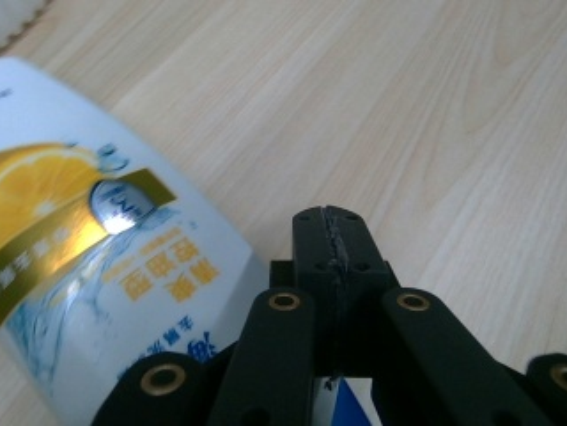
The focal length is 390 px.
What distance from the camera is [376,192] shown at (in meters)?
0.144

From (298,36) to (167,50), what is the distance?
2.21 inches

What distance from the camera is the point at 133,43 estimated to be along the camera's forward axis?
159mm

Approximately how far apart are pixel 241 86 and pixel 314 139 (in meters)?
0.037

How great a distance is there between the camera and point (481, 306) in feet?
0.431

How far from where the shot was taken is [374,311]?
0.249ft

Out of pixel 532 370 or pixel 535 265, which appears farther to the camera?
pixel 535 265

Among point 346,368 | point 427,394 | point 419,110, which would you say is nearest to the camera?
point 427,394

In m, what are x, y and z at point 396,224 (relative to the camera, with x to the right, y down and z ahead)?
(0.041, 0.004, 0.140)

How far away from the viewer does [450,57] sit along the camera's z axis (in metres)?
0.172

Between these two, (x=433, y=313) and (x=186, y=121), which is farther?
(x=186, y=121)

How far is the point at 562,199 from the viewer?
15.0 cm

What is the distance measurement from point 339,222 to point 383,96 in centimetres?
8.4

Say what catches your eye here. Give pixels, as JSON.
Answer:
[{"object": "bottle", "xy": [64, 247]}]

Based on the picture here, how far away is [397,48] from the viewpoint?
0.560 ft

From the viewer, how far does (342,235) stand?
9.2 centimetres

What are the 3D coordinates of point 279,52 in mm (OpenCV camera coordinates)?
(-2, -68, 164)
